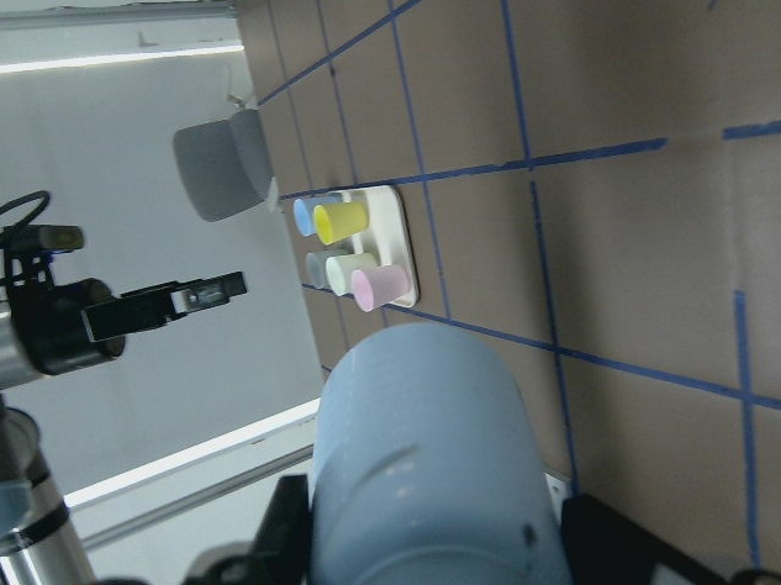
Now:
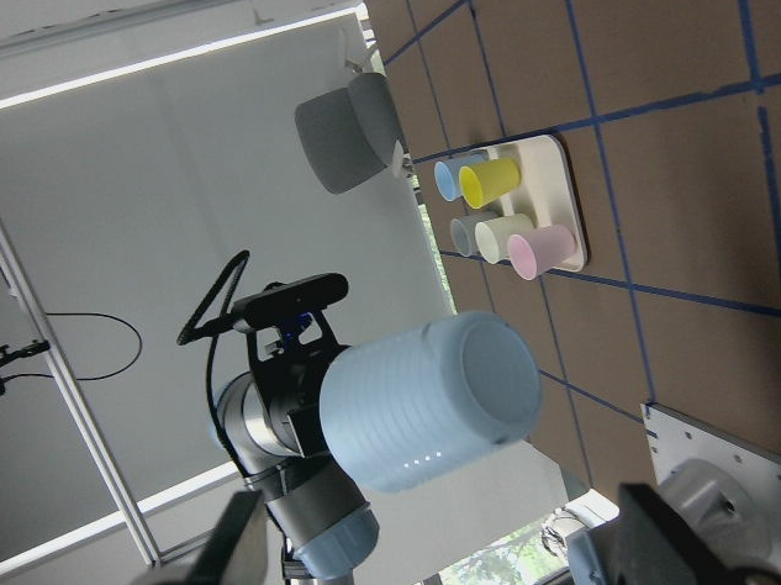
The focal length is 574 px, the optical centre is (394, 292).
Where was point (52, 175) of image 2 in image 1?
out of view
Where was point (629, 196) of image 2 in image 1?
[448, 244]
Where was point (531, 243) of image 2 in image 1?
[369, 279]
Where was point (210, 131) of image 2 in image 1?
[80, 146]
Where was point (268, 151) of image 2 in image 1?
[141, 172]
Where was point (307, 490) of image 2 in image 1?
moved
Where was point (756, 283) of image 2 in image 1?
[533, 322]
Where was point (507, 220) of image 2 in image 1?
[357, 257]
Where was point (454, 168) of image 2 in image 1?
[310, 206]
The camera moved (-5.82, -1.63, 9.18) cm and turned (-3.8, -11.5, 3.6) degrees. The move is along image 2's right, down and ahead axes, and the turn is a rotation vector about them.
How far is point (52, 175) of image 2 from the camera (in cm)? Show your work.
In image 1: out of view, so can't triangulate
Estimated depth ≈ 219.6 cm
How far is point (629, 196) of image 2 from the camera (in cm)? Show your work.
In image 1: (448, 244)
Lens distortion: small
Corrected for the turn = (448, 244) rotated by (3.8, 11.5, -3.6) degrees = (564, 195)
Shift in x = 564 - 629 = -65 px
Pixels from centre = 564 - 394 = 170 px
Depth = (focal length · move right - pixels from centre · move ahead) / shift = (574 · (-5.82) - 170 · 9.18) / (-65) = (-3340.68 - 1560.6) / (-65) = -4901.28 / (-65) = 75.4 cm
